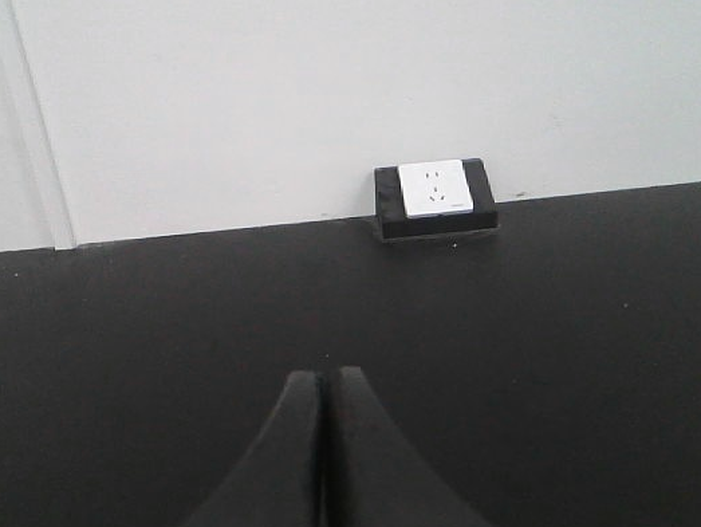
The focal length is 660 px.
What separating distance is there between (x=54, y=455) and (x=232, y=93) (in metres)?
0.50

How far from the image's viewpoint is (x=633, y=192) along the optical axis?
929mm

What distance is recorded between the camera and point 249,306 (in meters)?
0.70

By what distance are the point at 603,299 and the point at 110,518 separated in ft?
1.59

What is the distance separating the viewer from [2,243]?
34.64 inches

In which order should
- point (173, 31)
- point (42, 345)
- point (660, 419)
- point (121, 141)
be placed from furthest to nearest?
1. point (121, 141)
2. point (173, 31)
3. point (42, 345)
4. point (660, 419)

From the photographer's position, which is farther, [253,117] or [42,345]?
[253,117]

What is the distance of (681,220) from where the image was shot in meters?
0.83

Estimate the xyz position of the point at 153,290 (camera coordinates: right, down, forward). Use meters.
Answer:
(-0.224, 0.031, 0.748)

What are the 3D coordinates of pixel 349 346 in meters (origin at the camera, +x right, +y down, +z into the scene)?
(-0.001, 0.077, 0.617)

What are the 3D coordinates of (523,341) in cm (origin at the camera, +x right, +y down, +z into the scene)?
(15.6, 7.0, 60.5)

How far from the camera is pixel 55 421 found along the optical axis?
0.54 meters

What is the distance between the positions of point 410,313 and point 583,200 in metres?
0.38

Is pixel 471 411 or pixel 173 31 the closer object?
pixel 471 411

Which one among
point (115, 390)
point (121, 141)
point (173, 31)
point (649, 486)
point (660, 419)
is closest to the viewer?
point (649, 486)

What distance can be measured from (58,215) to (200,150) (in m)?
0.21

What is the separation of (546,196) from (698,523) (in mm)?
586

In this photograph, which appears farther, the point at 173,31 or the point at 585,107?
the point at 585,107

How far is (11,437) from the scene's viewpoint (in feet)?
1.71

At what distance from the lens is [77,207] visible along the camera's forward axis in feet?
2.86

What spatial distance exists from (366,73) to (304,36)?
0.09 metres

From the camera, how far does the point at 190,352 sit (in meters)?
0.62

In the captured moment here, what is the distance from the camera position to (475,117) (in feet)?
2.89
